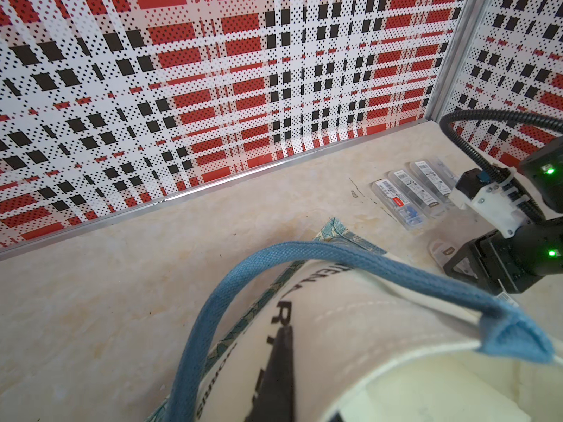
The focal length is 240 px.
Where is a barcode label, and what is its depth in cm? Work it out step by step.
Position in the image: (402, 174)
Edge pixels: (397, 171), (435, 205)
Size in pixels = sqrt((435 - 397)^2 + (205 - 171)^2) = 51 px
Real size ≈ 10.8 cm
Depth = focal length * real size / size in pixels = 240 * 10.8 / 51 = 50.8 cm
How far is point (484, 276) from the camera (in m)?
0.304
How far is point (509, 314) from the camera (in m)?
0.084
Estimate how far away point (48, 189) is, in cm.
46.0
